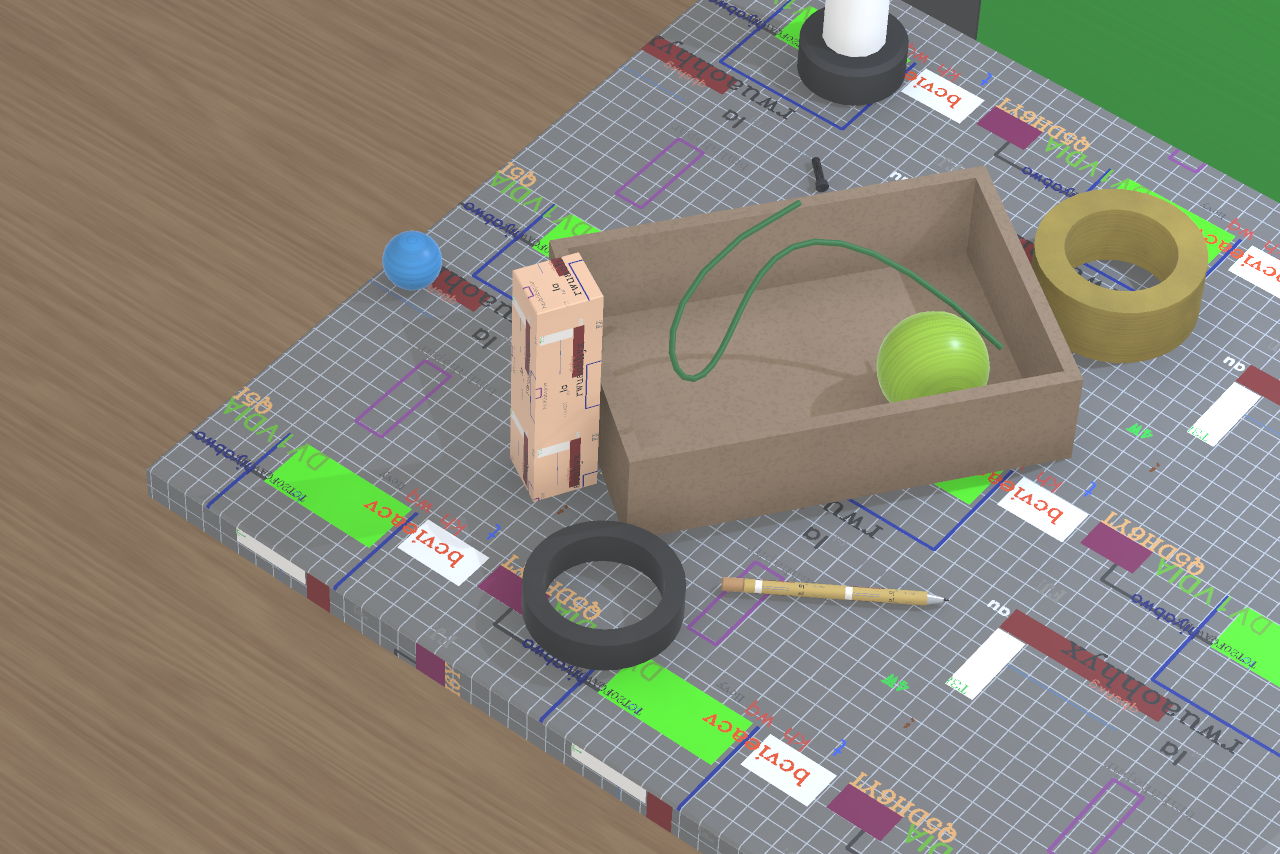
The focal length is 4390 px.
Q: Estimate the camera's range to the box near (555, 376). Use feet. Answer in a sentence.
A: The depth is 9.0 feet.
Q: In this picture, how far from the camera is the bolt near (819, 176) in feet? Tell me briefly.
A: 9.9 feet or so.
Q: How much is the distance from the bolt near (819, 176) to the box near (555, 376) in feet? Tell me briefly.
A: Best guess: 1.2 feet.
Q: How far away from the viewer does the spot at (1000, 346) sit in feet? Answer in a sentence.
A: The camera is 9.3 feet from the spot at (1000, 346).
Q: What's the z-distance of the spot at (723, 384) from the camera in feet? Answer in a sentence.
A: The spot at (723, 384) sits about 9.5 feet away.
Q: Can you tell how far the spot at (576, 177) is from the camera in feet? Tell me briefly.
A: Depth: 9.9 feet.
Q: What is the depth value of the spot at (544, 575) in feet? Tell me briefly.
A: About 9.0 feet.
Q: How do the spot at (655, 223) and the spot at (147, 556) compare, which is closer to the camera? Tell me briefly.
A: Closer: the spot at (655, 223)
